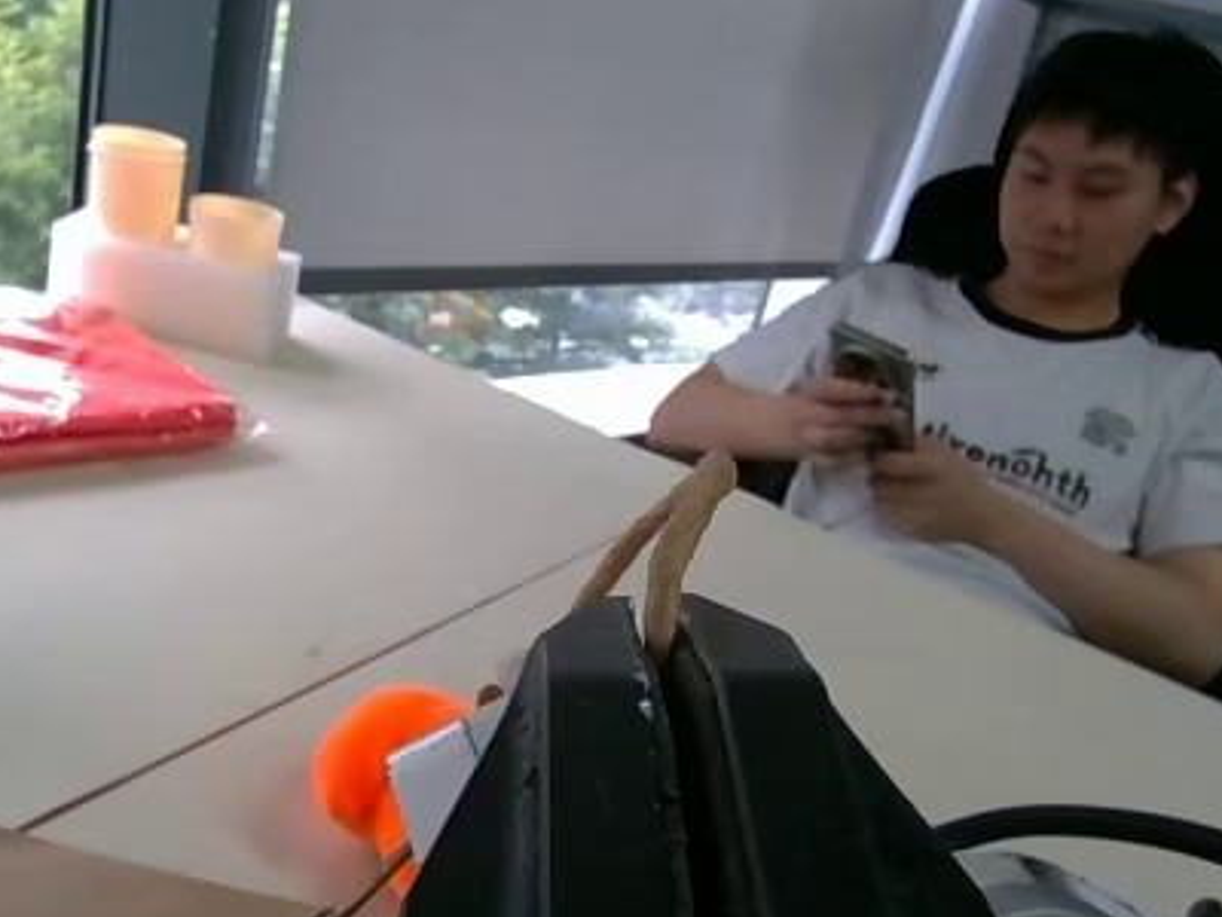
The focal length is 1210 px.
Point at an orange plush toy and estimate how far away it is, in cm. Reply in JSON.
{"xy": [389, 719], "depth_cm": 39.5}
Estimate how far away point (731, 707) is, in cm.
7.4
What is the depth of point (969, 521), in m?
0.958
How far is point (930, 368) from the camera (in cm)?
102.3
